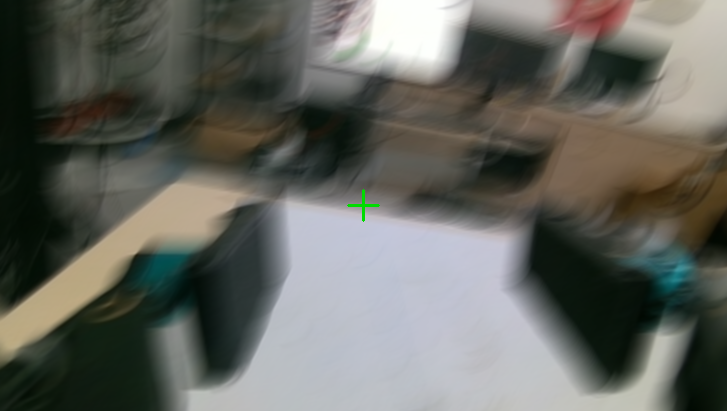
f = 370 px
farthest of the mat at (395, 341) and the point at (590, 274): mat at (395, 341)
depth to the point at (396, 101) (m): 1.75
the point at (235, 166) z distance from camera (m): 2.50
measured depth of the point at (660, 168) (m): 2.73
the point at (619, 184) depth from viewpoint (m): 2.76
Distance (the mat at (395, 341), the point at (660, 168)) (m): 3.34
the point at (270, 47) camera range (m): 2.80
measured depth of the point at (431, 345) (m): 0.23
